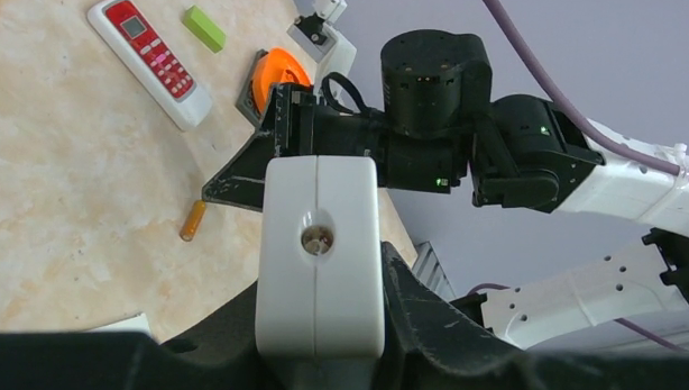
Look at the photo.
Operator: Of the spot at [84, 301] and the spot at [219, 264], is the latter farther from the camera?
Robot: Yes
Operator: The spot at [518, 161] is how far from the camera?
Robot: 34.3 centimetres
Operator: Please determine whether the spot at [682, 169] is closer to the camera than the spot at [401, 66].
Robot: No
